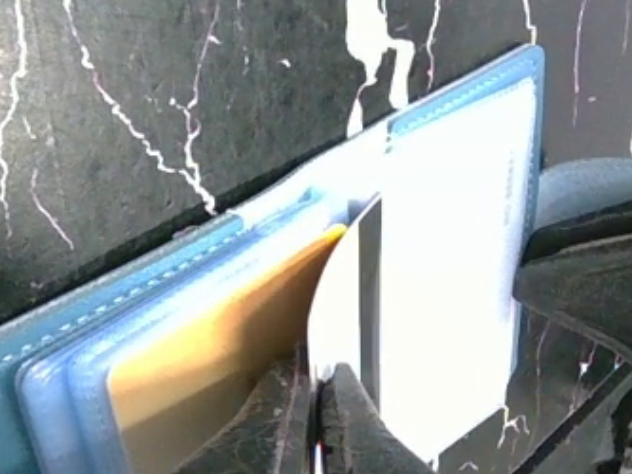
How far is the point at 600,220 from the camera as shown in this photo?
212 mm

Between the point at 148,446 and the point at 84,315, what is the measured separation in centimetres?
2.4

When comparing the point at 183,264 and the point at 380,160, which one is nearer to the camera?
the point at 183,264

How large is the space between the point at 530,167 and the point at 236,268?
0.347ft

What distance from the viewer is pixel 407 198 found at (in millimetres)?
174

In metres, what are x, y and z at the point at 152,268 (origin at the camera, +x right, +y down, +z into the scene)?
(-0.026, 0.005, 0.129)

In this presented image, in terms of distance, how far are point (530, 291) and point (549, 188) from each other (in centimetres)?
3.0

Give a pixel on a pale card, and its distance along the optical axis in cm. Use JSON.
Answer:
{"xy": [443, 264], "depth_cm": 19.2}

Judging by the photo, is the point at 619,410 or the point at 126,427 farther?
the point at 619,410

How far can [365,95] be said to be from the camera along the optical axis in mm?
159

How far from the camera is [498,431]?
0.265 m

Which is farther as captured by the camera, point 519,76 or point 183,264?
point 519,76

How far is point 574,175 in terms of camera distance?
224 millimetres

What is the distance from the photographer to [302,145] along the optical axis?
0.150 metres

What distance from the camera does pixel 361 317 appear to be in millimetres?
170

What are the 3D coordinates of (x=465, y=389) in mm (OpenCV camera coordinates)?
(40, 41, 218)

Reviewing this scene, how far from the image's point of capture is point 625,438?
1.234 ft
